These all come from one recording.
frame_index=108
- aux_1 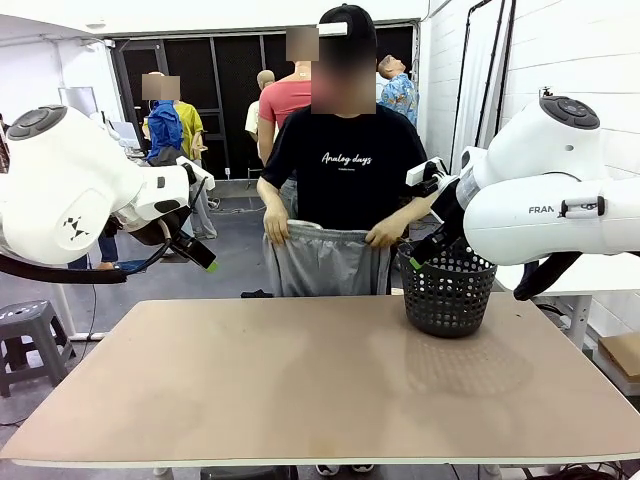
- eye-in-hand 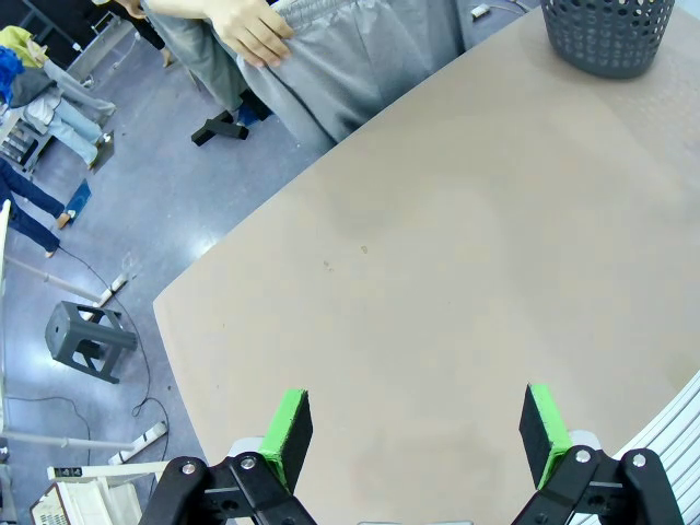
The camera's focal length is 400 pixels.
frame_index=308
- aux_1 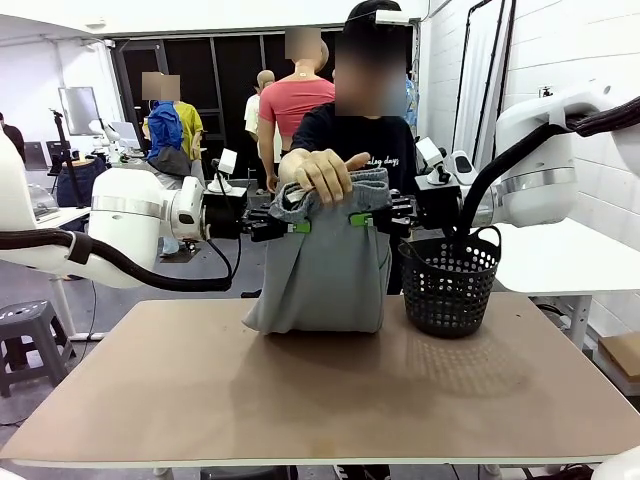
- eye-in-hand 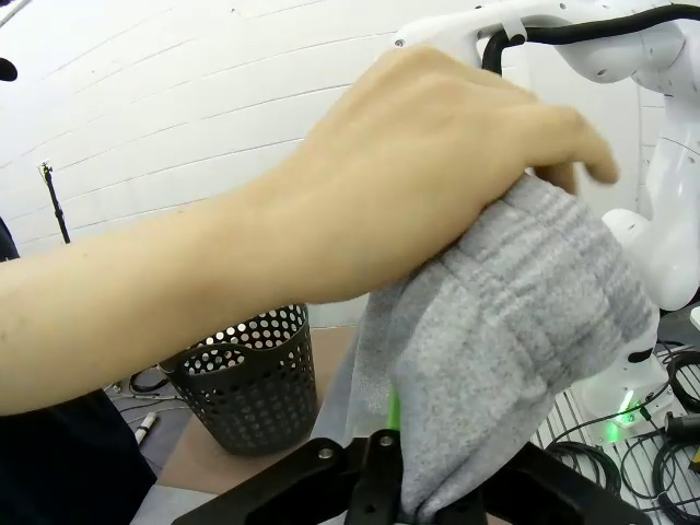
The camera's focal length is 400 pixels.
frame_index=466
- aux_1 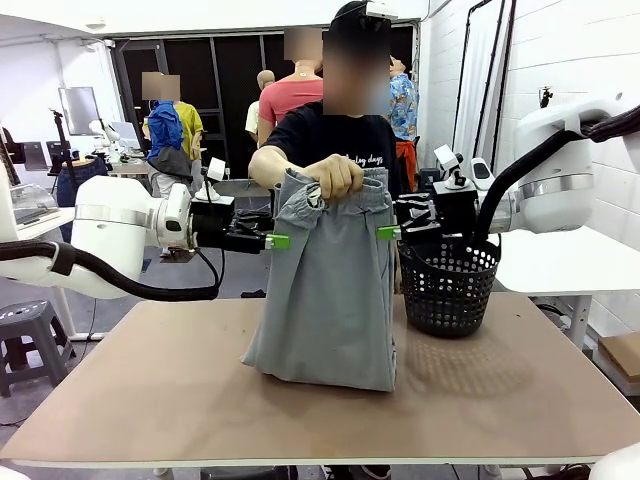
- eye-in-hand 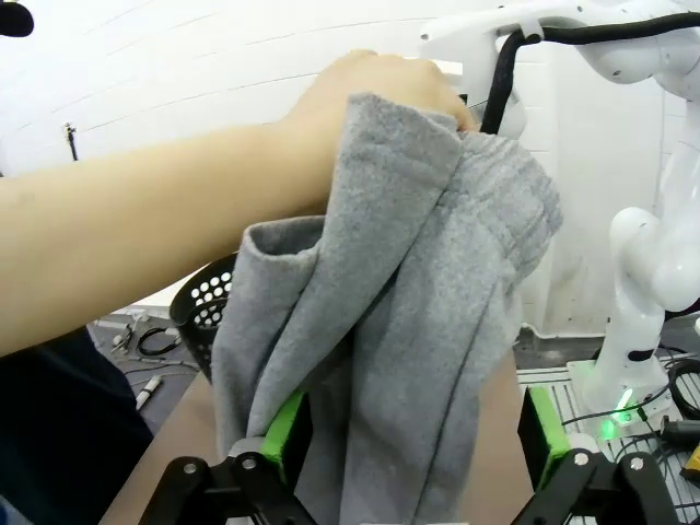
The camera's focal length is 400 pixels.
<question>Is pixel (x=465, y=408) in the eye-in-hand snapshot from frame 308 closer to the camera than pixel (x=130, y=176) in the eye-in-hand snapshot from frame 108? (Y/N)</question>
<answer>Y</answer>
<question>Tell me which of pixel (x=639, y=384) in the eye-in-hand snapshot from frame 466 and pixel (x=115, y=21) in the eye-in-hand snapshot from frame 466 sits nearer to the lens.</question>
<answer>pixel (x=639, y=384) in the eye-in-hand snapshot from frame 466</answer>
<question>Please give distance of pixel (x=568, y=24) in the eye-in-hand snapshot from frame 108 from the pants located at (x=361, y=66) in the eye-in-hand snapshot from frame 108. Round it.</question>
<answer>~0.3 meters</answer>
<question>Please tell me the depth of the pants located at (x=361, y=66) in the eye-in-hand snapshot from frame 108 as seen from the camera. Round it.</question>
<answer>~0.6 meters</answer>
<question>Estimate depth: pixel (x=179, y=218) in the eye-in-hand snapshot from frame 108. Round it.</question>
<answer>~2.0 meters</answer>
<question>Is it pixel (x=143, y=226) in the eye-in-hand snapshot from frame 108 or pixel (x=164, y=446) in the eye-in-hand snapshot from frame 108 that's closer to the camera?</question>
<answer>pixel (x=164, y=446) in the eye-in-hand snapshot from frame 108</answer>
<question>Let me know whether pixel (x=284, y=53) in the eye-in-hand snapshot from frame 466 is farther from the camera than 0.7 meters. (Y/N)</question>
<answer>Y</answer>
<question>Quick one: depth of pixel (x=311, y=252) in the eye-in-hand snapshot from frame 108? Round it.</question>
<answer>~0.6 meters</answer>
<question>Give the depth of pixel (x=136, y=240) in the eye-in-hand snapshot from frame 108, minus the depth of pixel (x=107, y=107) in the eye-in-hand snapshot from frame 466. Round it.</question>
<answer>0.3 meters</answer>
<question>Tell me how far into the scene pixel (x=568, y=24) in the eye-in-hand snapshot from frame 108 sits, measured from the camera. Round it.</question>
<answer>~0.4 meters</answer>
